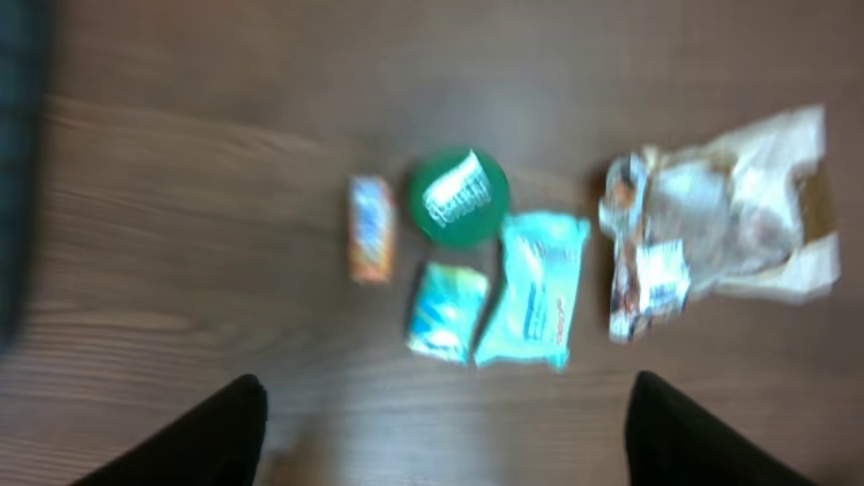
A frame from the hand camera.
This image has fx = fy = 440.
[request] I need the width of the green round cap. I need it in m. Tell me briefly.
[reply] Looks like 0.064 m.
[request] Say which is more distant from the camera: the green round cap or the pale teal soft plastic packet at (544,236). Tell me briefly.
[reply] Looks like the pale teal soft plastic packet.
